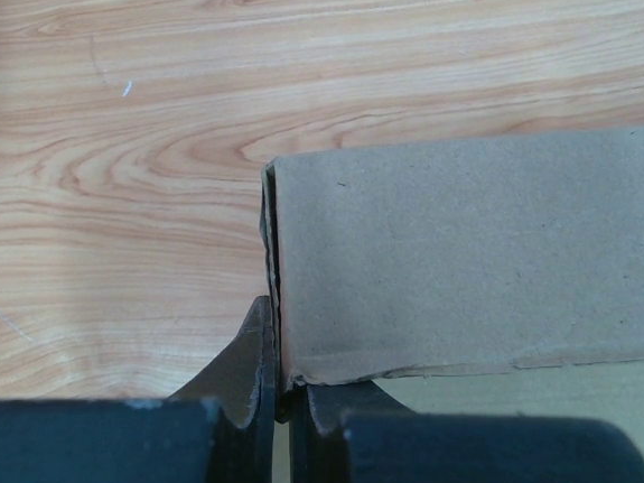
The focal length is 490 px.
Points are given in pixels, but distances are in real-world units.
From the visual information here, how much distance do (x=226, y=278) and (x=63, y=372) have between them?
76 mm

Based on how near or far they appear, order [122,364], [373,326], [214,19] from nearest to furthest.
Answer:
[373,326]
[122,364]
[214,19]

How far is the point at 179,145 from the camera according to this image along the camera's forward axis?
0.654 feet

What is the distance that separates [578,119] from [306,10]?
0.395ft

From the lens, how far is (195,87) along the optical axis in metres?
0.20

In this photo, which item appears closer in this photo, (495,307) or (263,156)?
(495,307)

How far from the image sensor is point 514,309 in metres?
0.09

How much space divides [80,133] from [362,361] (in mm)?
172

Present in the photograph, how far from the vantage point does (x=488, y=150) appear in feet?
0.33

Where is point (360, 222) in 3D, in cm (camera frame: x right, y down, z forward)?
(0.7, -0.4, 9.5)

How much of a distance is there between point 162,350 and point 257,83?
0.381ft

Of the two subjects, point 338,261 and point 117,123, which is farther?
point 117,123

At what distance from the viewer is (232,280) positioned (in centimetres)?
19.1

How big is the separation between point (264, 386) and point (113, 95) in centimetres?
16.8

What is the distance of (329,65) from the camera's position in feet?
0.67

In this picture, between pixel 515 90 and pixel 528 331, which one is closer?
pixel 528 331

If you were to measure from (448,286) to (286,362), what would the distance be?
3.4 centimetres

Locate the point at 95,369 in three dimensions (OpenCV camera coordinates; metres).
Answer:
(-0.090, 0.051, 0.185)

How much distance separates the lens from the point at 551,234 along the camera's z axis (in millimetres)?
95

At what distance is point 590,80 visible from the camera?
204 millimetres

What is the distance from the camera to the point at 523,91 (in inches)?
7.98

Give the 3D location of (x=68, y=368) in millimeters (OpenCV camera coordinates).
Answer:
(-101, 51, 185)

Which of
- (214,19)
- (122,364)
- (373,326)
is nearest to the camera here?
(373,326)
